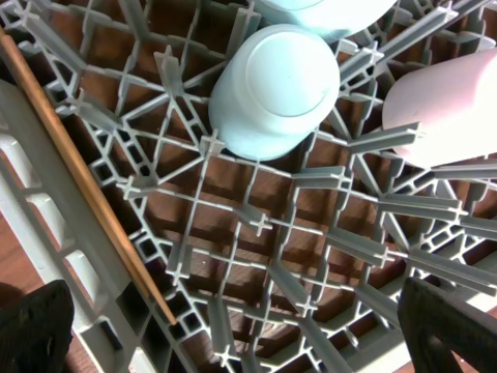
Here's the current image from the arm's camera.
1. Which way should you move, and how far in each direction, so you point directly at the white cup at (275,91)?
Right 24 mm, up 44 mm.
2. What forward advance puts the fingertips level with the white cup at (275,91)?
102 mm.
